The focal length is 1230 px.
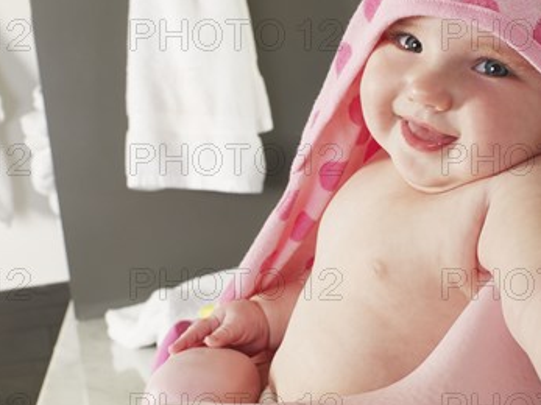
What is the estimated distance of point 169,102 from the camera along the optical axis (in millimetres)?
2237

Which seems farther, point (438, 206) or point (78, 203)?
point (78, 203)

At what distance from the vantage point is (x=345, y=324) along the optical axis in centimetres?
104

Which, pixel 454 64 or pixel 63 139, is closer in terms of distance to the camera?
pixel 454 64

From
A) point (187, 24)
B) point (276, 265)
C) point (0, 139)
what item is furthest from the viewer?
point (0, 139)

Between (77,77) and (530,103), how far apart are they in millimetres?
1452

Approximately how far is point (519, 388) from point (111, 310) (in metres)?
1.50

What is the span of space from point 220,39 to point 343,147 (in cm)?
103

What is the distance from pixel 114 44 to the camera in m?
2.29

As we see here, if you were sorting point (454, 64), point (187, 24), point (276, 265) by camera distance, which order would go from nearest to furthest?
1. point (454, 64)
2. point (276, 265)
3. point (187, 24)

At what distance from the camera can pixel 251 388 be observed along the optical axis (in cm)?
111

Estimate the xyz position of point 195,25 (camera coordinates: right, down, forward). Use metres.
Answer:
(-0.13, -0.31, 2.20)

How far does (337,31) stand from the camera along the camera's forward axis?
228 cm

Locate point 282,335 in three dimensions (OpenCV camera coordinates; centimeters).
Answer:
(1, 13, 120)

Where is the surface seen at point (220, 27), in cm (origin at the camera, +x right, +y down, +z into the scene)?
(-9, -31, 218)

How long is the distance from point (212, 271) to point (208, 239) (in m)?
0.07

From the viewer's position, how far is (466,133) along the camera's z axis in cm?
95

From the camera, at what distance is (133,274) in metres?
2.38

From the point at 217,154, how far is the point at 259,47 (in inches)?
8.8

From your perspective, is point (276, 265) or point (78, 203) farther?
point (78, 203)

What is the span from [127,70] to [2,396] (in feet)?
2.10

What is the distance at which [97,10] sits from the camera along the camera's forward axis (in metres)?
2.28

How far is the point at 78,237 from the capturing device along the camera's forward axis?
7.72 feet
